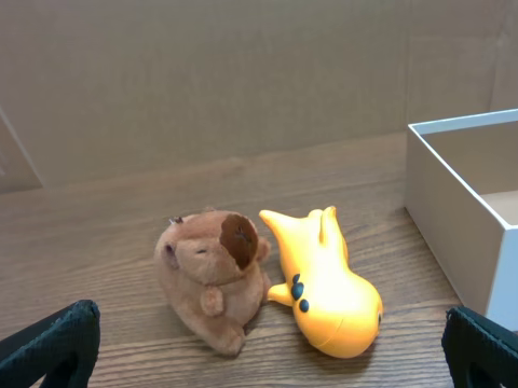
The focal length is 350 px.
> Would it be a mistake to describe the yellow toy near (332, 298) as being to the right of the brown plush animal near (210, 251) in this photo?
no
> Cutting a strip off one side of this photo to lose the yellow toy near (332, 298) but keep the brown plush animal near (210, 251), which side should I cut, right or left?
right
